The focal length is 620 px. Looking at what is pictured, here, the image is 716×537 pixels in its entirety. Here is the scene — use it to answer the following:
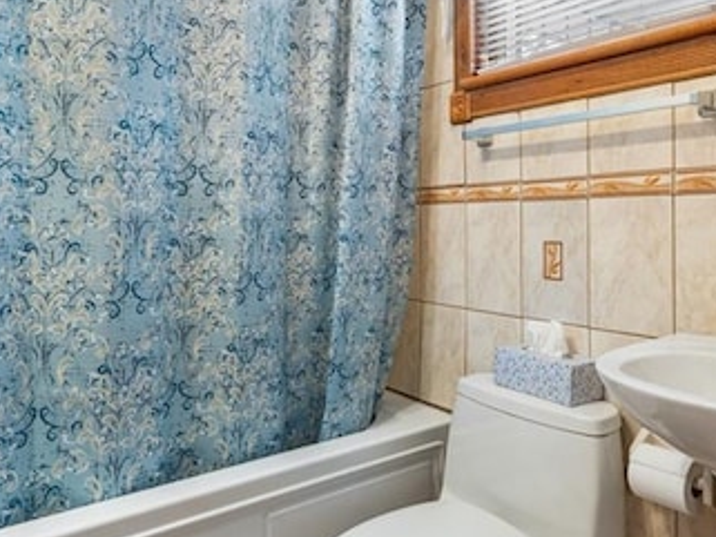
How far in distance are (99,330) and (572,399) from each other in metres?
0.98

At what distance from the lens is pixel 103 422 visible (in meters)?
1.39

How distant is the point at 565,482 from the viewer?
1266mm

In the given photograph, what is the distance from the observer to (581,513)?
124 centimetres

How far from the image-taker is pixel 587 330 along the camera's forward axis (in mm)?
1390

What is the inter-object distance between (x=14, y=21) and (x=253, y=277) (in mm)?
726

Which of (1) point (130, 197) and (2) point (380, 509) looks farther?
(2) point (380, 509)

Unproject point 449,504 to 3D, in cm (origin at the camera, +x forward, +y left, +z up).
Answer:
(145, -21, -52)

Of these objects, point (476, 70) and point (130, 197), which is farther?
point (476, 70)

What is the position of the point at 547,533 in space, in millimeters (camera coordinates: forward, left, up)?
(1299, -388, -528)

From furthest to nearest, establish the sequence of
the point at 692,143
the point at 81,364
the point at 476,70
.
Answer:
the point at 476,70
the point at 81,364
the point at 692,143

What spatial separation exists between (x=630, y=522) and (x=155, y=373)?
107 cm

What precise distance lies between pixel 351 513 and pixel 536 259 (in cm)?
76

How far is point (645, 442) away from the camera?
45.6 inches

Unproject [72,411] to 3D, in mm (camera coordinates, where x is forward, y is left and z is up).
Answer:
(1365, 574, -281)

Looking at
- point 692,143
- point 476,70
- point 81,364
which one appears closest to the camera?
point 692,143

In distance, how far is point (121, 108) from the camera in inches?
52.4

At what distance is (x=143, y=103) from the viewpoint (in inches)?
53.5

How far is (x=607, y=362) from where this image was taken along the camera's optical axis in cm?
99

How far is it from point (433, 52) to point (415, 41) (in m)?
0.07

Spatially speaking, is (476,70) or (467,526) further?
(476,70)

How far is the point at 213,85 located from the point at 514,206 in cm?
79

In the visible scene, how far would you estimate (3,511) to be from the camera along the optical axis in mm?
1312
